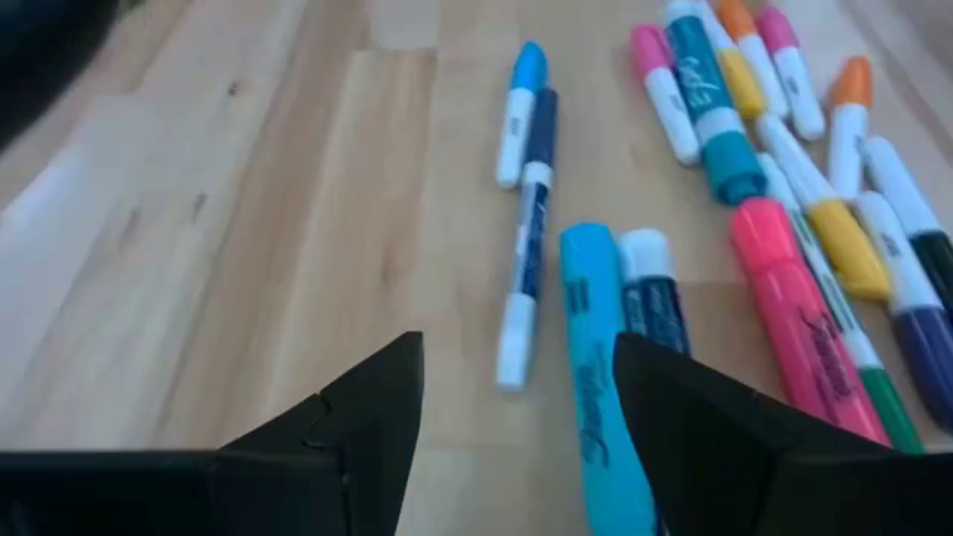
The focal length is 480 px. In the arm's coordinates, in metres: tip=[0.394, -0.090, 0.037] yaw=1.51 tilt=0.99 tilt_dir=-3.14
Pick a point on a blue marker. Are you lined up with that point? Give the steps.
Blue marker: at (517, 329)
Spot straight below the gripper: (527, 422)
Gap right in the image ≈ -0.002 m
Gap up in the image ≈ 0.027 m
Image right, in the arm's axes = (cos(yaw), sin(yaw)) = (cos(1.51), sin(1.51)) = (0.061, 0.998)
Image up, in the arm's axes = (-sin(yaw), cos(yaw)) = (-0.998, 0.061)
Move = gap right · image right + gap up · image up = -0.002 · (0.061, 0.998) + 0.027 · (-0.998, 0.061) = (-0.027, 0.000) m
Goal = tip + move = (0.394, -0.090) + (-0.027, 0.000) = (0.367, -0.090) m
Length of the move = √((-0.027)² + 0.000²) = 0.027 m
Lined up (within 0.02 m)? 0.027 ≥ 0.02, so no
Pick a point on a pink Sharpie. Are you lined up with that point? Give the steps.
Pink Sharpie: at (822, 380)
Spot straight below the gripper: (527, 422)
Gap right in the image ≈ 0.082 m
Gap up in the image ≈ 0.005 m
Image right, in the arm's axes = (cos(yaw), sin(yaw)) = (cos(1.51), sin(1.51)) = (0.061, 0.998)
Image up, in the arm's axes = (-sin(yaw), cos(yaw)) = (-0.998, 0.061)
Move = gap right · image right + gap up · image up = 0.082 · (0.061, 0.998) + 0.005 · (-0.998, 0.061) = (0.000, 0.082) m
Goal = tip + move = (0.394, -0.090) + (0.000, 0.082) = (0.394, -0.008) m
Length of the move = √(0.000² + 0.082²) = 0.082 m
Lined up (within 0.02 m)? 0.082 ≥ 0.02, so no
